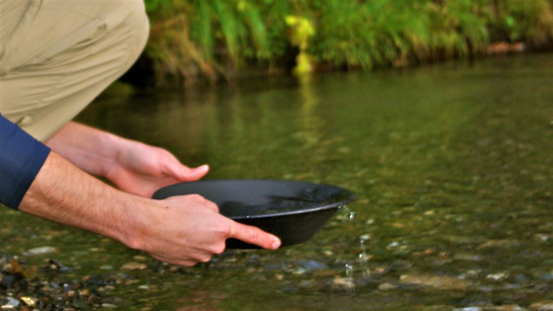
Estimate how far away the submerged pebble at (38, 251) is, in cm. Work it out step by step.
Edge pixels: (24, 253), (56, 249)
Physical size ≈ 4.3 cm
Size in the image = √((56 − 24)² + (253 − 249)²) = 32 px
Focal length ≈ 1760 px
Distance = focal length × physical size / size in the image = 1760 × 4.3 / 32 = 236.5 cm
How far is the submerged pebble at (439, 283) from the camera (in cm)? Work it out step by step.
Edge pixels: (399, 280), (470, 284)
Physical size ≈ 8.7 cm
Size in the image = √((470 − 399)² + (284 − 280)²) = 71 px
Distance = focal length × physical size / size in the image = 1760 × 8.7 / 71 = 215.7 cm
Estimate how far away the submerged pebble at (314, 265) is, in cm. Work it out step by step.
Edge pixels: (300, 265), (326, 265)
Physical size ≈ 3.4 cm
Size in the image = 326 − 300 = 26 px
Distance = focal length × physical size / size in the image = 1760 × 3.4 / 26 = 230.2 cm
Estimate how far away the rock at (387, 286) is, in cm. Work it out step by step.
Edge pixels: (378, 287), (396, 285)
Physical size ≈ 2.3 cm
Size in the image = √((396 − 378)² + (287 − 285)²) = 18 px
Distance = focal length × physical size / size in the image = 1760 × 2.3 / 18 = 224.9 cm
